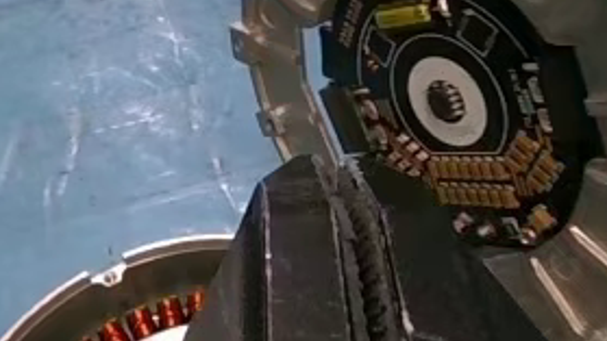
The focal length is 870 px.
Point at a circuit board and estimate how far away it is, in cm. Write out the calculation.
Pixel: (449, 85)
Edge pixels: (335, 6), (580, 187)
Span in the image = sqrt((580 - 335)**2 + (187 - 6)**2) = 305 px
Physical span ~ 5.1 cm
Distance from the camera = focal length * physical span / span in the image = 870 * 5.1 / 305 = 14.5 cm
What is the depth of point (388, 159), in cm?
15.8
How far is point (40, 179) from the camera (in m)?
0.251
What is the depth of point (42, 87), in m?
0.282
